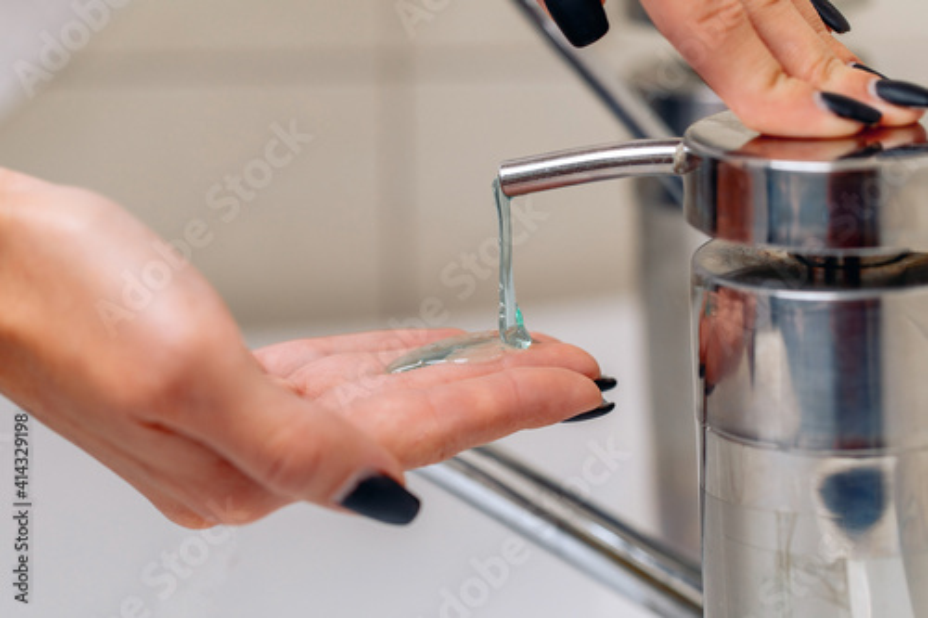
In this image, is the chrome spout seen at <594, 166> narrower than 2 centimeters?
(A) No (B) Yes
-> B
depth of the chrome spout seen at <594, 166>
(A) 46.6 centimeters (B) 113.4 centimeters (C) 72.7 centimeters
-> A
